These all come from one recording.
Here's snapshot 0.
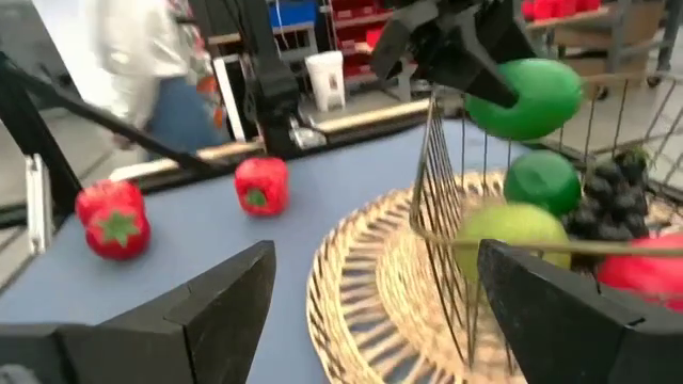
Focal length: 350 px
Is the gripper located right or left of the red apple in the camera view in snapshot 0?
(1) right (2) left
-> 2
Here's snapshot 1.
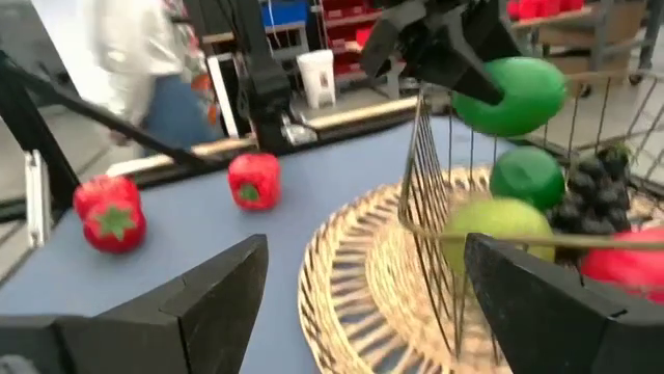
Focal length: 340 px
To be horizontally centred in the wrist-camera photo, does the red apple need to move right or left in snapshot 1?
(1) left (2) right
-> 1
